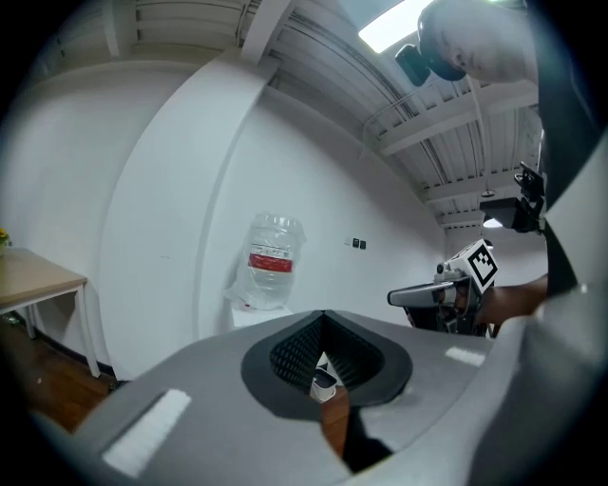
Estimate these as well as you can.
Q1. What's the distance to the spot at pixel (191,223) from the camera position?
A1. Roughly 573mm

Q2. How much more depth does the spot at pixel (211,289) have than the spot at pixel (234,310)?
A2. Roughly 208mm

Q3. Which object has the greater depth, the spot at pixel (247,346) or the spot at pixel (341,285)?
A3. The spot at pixel (341,285)

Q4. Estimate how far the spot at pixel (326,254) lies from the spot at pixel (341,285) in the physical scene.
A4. Roughly 349mm

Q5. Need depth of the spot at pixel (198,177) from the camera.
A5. Roughly 587mm

